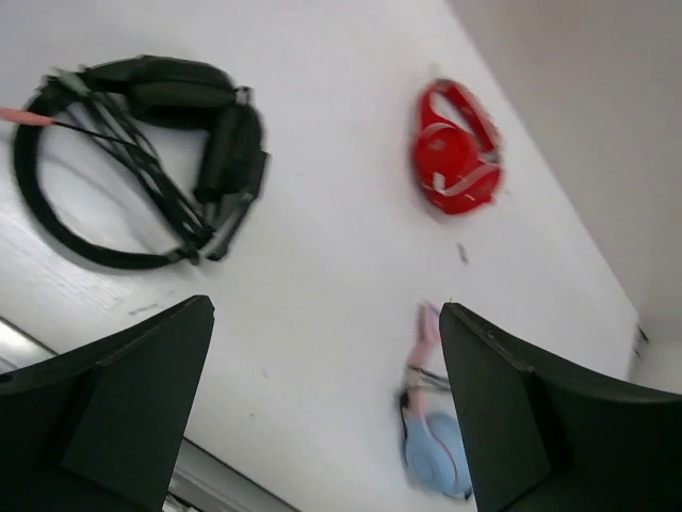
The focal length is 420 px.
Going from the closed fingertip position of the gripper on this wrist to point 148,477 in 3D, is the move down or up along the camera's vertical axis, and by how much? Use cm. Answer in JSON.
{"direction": "down", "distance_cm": 3.6}

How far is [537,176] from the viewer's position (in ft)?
2.469

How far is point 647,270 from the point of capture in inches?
33.24

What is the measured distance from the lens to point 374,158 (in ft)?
1.717

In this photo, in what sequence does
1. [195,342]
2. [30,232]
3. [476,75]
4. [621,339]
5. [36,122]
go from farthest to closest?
[621,339] > [476,75] > [30,232] > [36,122] > [195,342]

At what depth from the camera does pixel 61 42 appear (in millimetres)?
335

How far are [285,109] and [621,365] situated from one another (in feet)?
2.837

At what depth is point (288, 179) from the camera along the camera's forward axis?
0.447m

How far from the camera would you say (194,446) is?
0.364 m

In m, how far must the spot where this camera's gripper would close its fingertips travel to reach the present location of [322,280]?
0.308

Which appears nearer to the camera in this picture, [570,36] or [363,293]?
[363,293]

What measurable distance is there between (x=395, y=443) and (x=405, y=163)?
35.0cm

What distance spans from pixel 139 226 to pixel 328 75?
0.284 meters

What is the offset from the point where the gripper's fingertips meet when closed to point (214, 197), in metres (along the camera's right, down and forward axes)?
(-0.100, -0.069, 0.203)

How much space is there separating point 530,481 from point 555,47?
0.710 meters

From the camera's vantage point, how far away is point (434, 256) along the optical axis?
0.567 m

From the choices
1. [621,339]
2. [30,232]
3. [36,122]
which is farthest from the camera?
[621,339]

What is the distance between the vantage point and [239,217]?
0.363 meters

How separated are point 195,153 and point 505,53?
53.7 cm

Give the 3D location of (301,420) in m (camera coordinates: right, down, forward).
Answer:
(-0.041, 0.163, 0.424)

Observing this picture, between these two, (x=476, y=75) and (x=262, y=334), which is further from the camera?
(x=476, y=75)

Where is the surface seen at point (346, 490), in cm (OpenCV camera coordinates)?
(0.6, 24.7, 44.6)

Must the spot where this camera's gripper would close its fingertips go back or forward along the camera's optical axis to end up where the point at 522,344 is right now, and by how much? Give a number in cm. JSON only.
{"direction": "back", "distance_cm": 5.1}

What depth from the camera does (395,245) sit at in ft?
1.731

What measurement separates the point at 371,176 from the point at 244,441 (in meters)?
0.326

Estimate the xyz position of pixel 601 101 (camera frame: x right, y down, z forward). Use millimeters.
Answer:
(405, -246, 644)

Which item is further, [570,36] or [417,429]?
[570,36]
